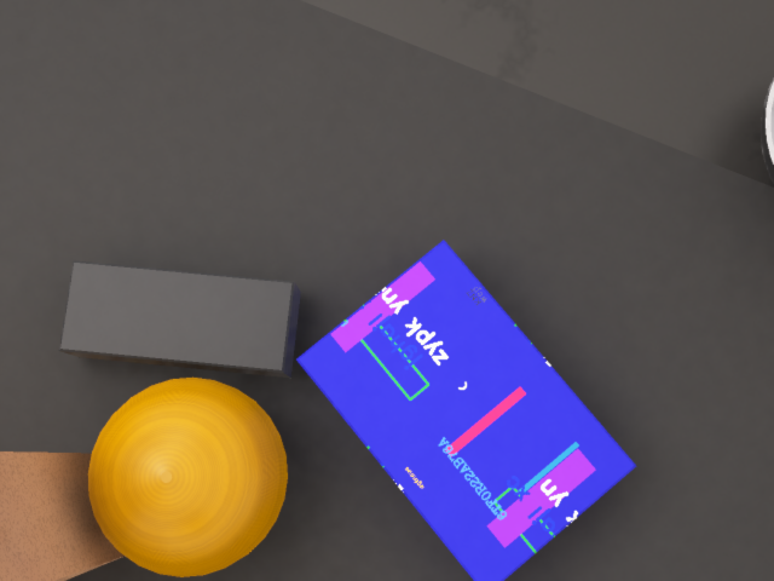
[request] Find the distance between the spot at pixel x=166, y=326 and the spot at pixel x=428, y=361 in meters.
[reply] 0.10 meters
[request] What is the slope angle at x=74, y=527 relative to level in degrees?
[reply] 90°
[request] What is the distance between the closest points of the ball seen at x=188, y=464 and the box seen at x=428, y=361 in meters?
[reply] 0.02 meters
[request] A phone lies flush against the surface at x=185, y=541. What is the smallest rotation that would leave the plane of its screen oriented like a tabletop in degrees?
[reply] 37°
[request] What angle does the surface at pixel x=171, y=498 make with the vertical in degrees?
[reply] 81°
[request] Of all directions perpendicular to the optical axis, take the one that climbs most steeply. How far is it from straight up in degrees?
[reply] 80°
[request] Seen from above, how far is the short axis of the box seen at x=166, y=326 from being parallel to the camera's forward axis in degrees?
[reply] 6°
